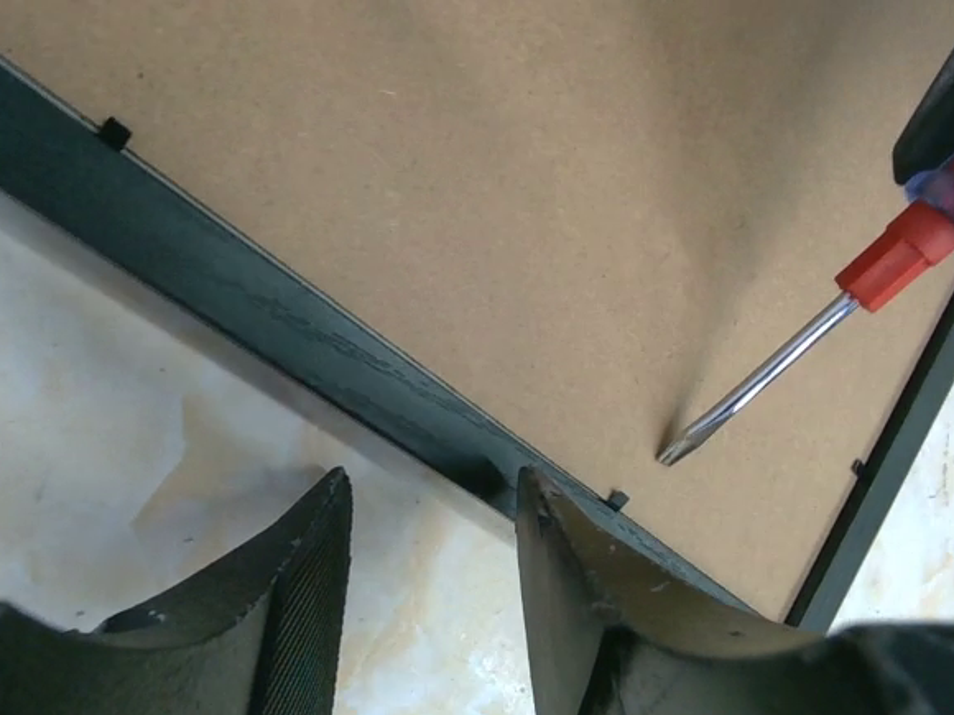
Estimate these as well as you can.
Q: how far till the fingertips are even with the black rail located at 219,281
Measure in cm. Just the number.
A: 1.9
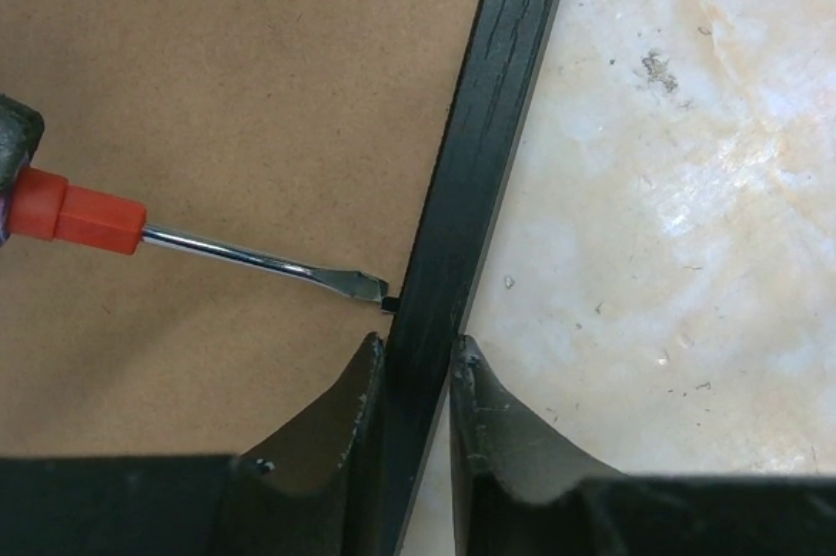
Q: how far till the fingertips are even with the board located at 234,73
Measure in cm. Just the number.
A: 6.0
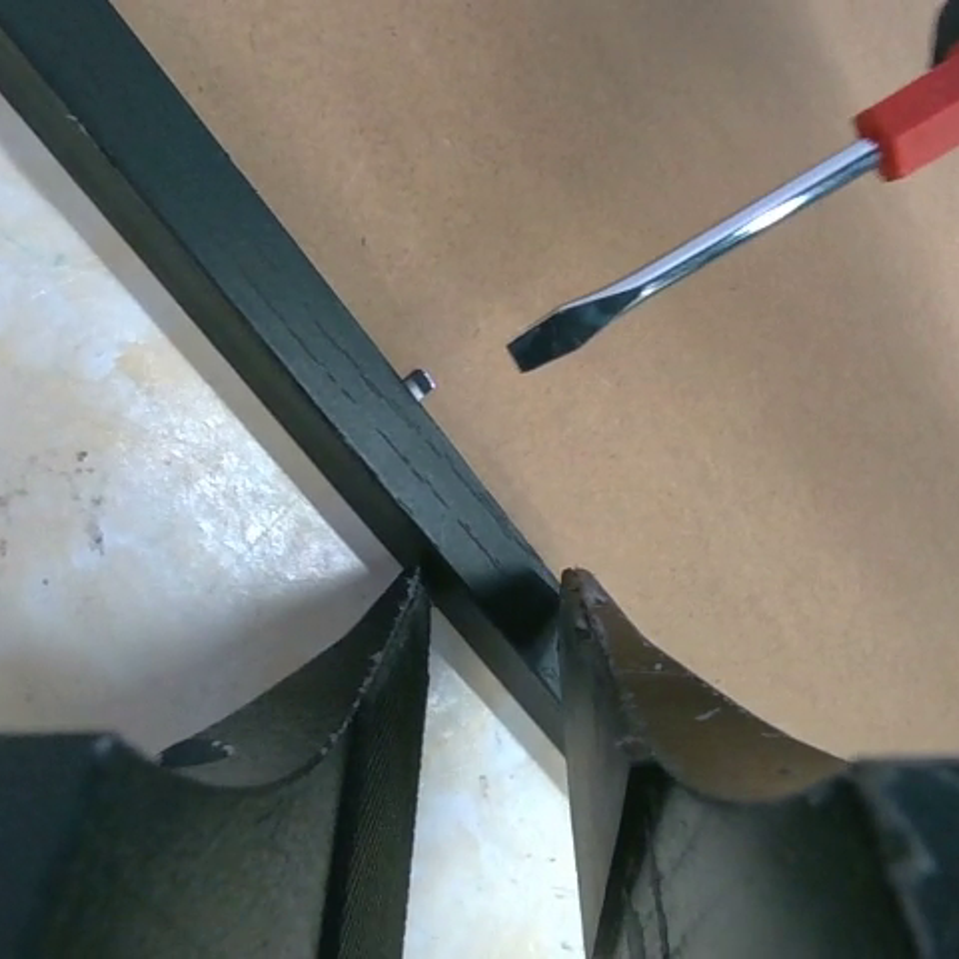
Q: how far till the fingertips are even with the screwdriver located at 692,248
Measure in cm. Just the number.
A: 2.4
